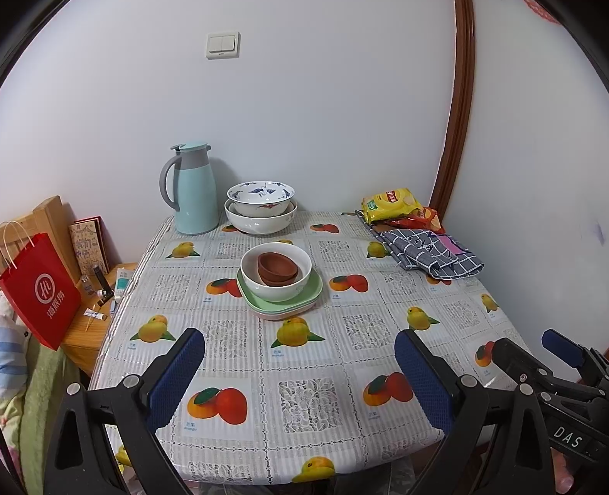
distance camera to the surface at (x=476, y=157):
0.630 m
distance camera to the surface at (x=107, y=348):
0.272 m
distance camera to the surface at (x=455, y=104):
0.623 m
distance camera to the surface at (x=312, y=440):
0.224 m
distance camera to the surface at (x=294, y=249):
0.445 m
